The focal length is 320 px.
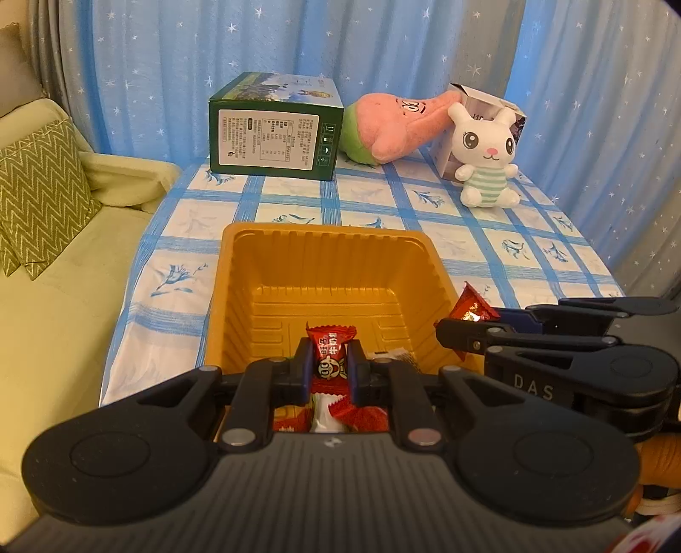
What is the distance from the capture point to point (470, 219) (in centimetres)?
49.8

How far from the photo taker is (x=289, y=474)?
50 mm

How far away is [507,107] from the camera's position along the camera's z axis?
467 millimetres

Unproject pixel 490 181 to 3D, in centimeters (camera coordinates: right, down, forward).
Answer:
(27.6, -15.4, 49.0)

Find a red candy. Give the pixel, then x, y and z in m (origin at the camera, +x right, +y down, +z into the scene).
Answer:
[329,355], at (-0.001, 0.040, 0.146)

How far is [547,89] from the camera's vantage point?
599 mm

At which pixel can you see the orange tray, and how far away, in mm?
(328, 251), 324 mm

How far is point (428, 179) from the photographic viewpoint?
22.78 inches

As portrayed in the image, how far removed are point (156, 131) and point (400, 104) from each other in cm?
84.5

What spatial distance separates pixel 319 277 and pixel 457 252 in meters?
0.212

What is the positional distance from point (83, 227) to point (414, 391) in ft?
3.686

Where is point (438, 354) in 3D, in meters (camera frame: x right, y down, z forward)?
(0.098, 0.078, 0.274)

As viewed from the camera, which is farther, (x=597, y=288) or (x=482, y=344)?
(x=597, y=288)

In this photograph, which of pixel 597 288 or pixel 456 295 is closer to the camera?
pixel 456 295

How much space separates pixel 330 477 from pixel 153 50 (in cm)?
112.0

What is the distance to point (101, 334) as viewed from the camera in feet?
1.988

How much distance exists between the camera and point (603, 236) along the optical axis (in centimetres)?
82.4

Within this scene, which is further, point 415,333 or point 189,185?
point 189,185

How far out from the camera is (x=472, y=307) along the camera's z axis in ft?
0.623
